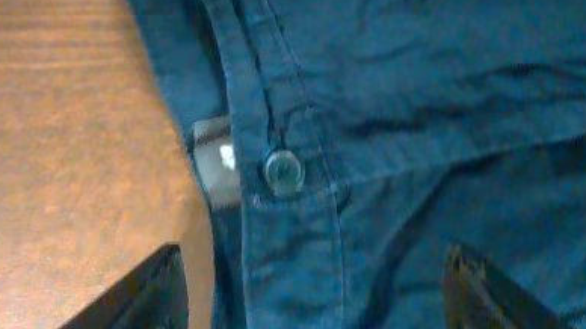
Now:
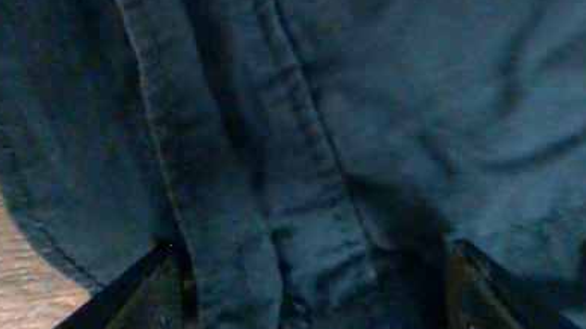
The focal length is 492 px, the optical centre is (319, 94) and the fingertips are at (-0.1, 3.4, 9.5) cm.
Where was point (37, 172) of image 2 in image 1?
[172, 75]
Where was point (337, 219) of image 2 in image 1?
[292, 86]
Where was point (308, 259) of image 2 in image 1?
[279, 104]
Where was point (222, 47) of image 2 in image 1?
[243, 9]
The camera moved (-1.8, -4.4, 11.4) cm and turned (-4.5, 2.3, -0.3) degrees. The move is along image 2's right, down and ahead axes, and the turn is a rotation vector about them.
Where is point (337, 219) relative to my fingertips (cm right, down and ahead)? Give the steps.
Match in image 1: (292, 86)
Lens distortion: small
Corrected for the turn = (292, 86) rotated by (4.5, -2.3, 0.3) degrees = (272, 47)
Shift in y = 47 - 219 = -172 px
Pixels from centre = 47 - 94 = -47 px
Depth = (focal length * move down - pixels from centre * move ahead) / shift = (492 * (-4.4) - (-47) * 11.4) / (-172) = (-2164.8 - (-535.8)) / (-172) = -1629 / (-172) = 9.5 cm
Right of the camera = (x - centre x) * depth / focal length = (337 - 319) * 9.5 / 492 = 0.3 cm
Down from the camera = (y - centre y) * depth / focal length = (219 - 94) * 9.5 / 492 = 2.4 cm
From the fingertips = (right, down, depth) - fingertips = (0.3, 2.4, 9.5) - (-0.1, 3.4, 9.5) = (0.4, -1.0, 0.0) cm
Between the fingers? yes
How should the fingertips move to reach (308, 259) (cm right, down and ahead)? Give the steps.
Match in image 1: (279, 104)
Lens distortion: small
Corrected for the turn = (279, 104) rotated by (4.5, -2.3, 0.3) degrees = (259, 65)
Shift in y = 65 - 259 = -194 px
Pixels from centre = 65 - 94 = -29 px
Depth = (focal length * move down - pixels from centre * move ahead) / shift = (492 * (-4.4) - (-29) * 11.4) / (-194) = (-2164.8 - (-330.6)) / (-194) = -1834.2 / (-194) = 9.5 cm
Right of the camera = (x - centre x) * depth / focal length = (308 - 319) * 9.5 / 492 = -0.2 cm
Down from the camera = (y - centre y) * depth / focal length = (259 - 94) * 9.5 / 492 = 3.2 cm
From the fingertips = (right, down, depth) - fingertips = (-0.2, 3.2, 9.5) - (-0.1, 3.4, 9.5) = (-0.1, -0.2, 0.0) cm
Between the fingers? yes
